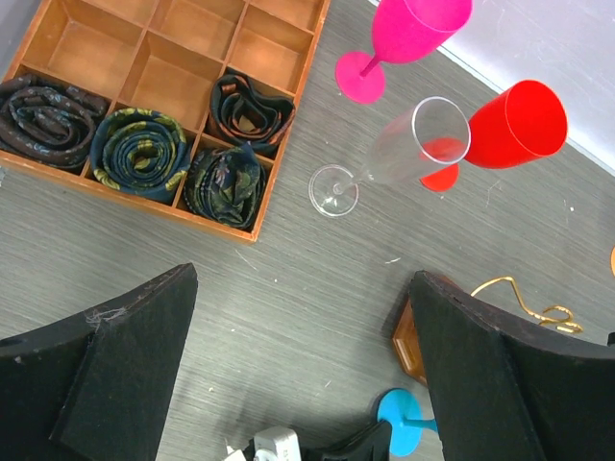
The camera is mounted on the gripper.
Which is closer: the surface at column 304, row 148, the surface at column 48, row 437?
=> surface at column 48, row 437
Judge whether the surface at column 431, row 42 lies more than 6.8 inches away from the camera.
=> yes
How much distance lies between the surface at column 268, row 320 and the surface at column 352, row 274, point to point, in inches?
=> 5
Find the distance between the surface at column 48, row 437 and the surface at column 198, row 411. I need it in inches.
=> 15
